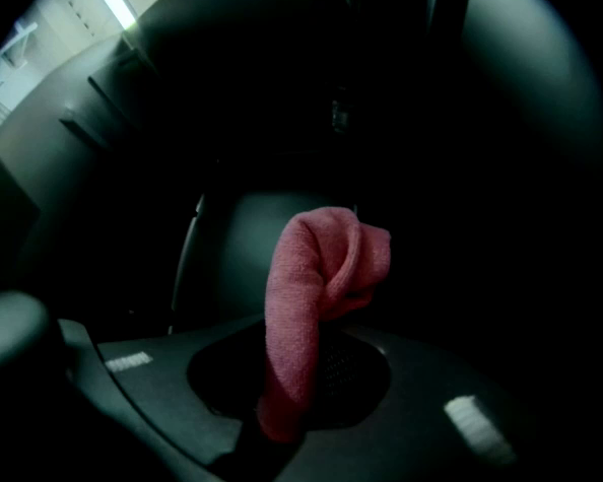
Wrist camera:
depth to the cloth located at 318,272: 8.3 centimeters
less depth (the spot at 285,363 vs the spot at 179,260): the spot at 285,363
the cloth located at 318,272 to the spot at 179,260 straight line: 26.0 centimeters
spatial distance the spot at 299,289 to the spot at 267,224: 16.2 centimeters
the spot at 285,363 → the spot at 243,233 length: 19.1 centimeters
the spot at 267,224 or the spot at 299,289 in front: the spot at 299,289
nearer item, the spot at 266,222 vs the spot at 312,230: the spot at 312,230
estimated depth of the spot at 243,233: 22.2 centimeters
